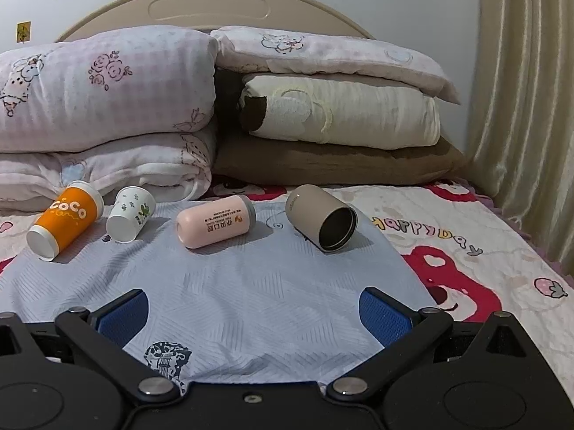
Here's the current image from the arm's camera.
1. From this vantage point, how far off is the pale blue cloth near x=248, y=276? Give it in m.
0.444 m
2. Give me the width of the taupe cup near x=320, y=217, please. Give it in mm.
78 mm
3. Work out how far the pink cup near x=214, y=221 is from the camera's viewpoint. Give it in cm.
48.4 cm
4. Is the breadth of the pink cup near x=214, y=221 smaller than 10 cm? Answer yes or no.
Yes
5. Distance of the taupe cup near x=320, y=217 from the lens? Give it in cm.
47.9 cm
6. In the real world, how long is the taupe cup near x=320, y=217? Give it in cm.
12.3 cm
